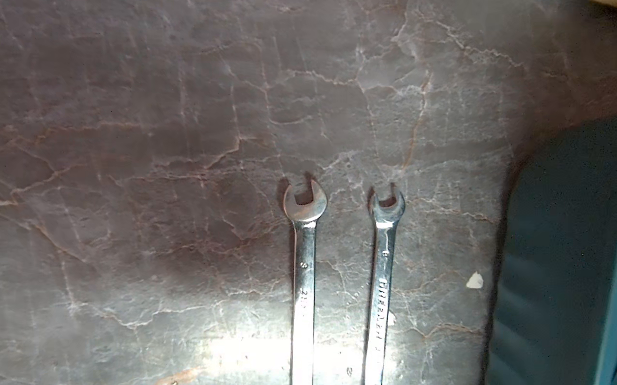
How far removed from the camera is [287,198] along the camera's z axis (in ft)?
0.49

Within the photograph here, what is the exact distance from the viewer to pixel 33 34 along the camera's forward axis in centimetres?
13.1

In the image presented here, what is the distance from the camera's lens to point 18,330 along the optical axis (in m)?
0.13

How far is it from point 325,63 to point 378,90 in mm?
26

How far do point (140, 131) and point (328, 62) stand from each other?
8.6cm

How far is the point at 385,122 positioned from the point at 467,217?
0.06 m

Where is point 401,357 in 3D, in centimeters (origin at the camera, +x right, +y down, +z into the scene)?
(4.8, 7.9, 16.1)

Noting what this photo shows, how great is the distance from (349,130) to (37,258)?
0.478 feet

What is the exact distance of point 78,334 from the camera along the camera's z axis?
137 mm

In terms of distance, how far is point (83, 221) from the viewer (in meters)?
0.14

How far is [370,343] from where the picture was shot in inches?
6.13

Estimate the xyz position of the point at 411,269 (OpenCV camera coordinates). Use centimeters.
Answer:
(5.1, 3.6, 16.0)

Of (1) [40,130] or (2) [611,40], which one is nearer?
(1) [40,130]

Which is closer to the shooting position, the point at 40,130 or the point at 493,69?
the point at 40,130

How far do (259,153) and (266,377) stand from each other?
0.10 meters

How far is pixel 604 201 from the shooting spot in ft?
0.37

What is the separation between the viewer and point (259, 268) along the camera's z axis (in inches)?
5.84

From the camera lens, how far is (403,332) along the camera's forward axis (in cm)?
16.0

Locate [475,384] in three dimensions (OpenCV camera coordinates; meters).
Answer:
(0.089, 0.097, 0.168)

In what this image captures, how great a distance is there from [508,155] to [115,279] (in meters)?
0.19
